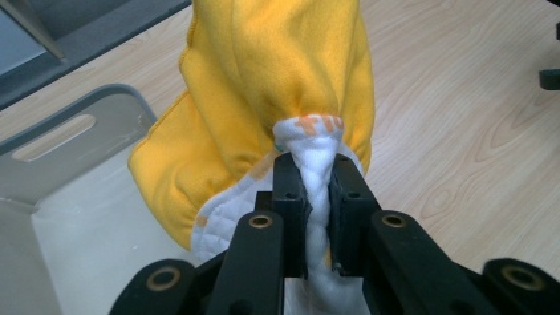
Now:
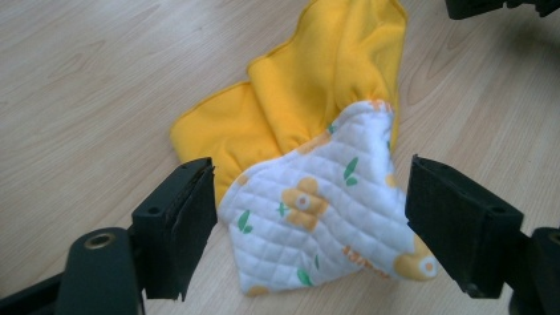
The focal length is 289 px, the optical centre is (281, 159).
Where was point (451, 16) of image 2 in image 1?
[542, 86]
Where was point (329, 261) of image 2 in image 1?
hidden
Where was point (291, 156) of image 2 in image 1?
moved
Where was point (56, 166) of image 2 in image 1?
hidden
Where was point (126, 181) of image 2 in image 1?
hidden
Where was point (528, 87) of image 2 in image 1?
out of view
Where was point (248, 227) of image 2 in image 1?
hidden
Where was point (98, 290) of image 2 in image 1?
on the gripper
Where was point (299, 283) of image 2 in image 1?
hidden
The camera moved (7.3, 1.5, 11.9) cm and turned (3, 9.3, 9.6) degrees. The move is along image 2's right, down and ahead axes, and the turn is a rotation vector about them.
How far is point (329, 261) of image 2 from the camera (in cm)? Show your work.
Same point in image 1: hidden, so can't triangulate
Depth ≈ 15.2 cm
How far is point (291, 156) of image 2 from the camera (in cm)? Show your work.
Same point in image 1: it moved, so can't triangulate
Depth ≈ 17.8 cm
